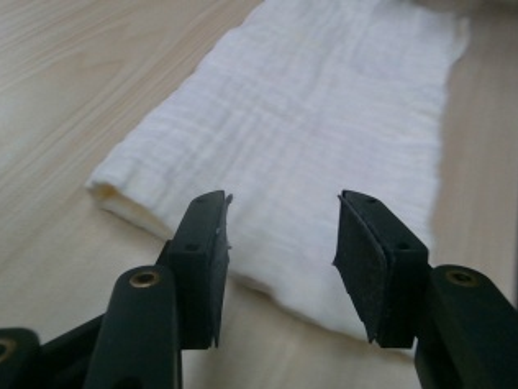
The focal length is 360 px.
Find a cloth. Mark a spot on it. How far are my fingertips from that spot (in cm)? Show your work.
Where the fingertips would meet: pixel (281, 217), depth ≈ 11.2 cm
Cloth: pixel (300, 118), depth ≈ 20.2 cm
Ahead = object depth - fingertip depth = 20.2 - 11.2 = 9.0 cm
Right of the fingertips ≈ 2.0 cm
Down from the fingertips ≈ -5.1 cm
Distance = √(ahead² + right² + down²) = √(9.0² + 2.0² + (-5.1)²) = 10.5 cm
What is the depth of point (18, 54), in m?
0.20
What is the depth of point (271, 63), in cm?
22.6
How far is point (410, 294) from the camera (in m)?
0.07
